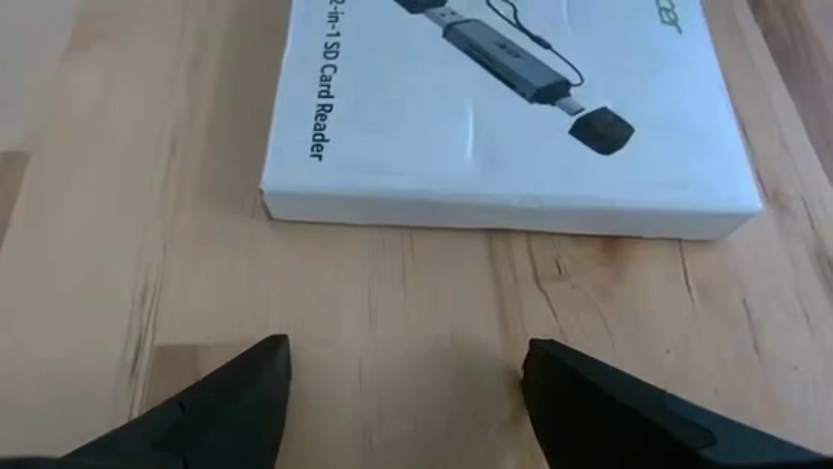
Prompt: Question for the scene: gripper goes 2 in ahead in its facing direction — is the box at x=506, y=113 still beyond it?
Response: no

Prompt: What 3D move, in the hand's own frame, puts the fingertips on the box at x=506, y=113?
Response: 1.0 in right; 2.0 in up; 1.2 in forward

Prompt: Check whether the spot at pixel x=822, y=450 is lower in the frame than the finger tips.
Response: yes

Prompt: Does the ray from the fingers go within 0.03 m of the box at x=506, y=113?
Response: no

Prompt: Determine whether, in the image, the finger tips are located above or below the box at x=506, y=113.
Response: below

